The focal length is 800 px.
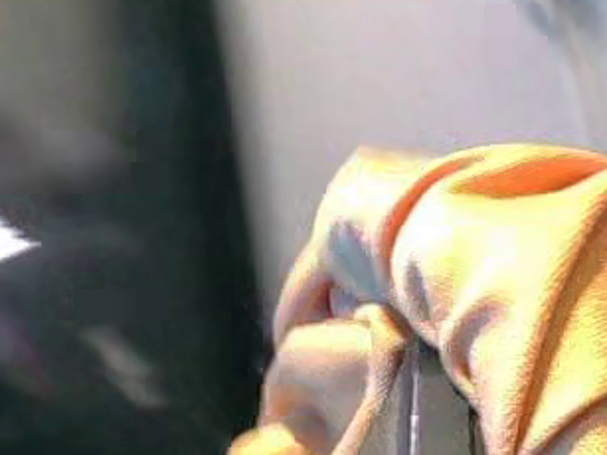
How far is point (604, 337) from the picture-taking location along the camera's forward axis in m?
0.076

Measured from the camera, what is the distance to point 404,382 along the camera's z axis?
85 millimetres

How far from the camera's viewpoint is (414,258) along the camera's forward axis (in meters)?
0.090

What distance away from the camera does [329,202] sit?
0.386 ft

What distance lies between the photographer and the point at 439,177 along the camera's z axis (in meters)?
0.101

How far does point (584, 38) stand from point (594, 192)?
312 mm

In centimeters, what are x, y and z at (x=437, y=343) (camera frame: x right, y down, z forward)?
(1.5, 1.3, 8.6)

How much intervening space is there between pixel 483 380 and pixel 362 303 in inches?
1.39

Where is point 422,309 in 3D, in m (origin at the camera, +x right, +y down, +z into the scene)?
(0.014, 0.009, 0.090)

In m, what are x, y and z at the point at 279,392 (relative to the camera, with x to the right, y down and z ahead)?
(-0.004, 0.027, 0.133)

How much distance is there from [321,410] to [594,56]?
29.8 centimetres

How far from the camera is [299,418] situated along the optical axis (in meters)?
0.130

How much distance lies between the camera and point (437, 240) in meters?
0.088

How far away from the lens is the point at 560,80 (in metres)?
0.379

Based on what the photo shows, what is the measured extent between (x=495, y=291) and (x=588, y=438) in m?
0.017

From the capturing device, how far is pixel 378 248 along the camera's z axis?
0.100 meters
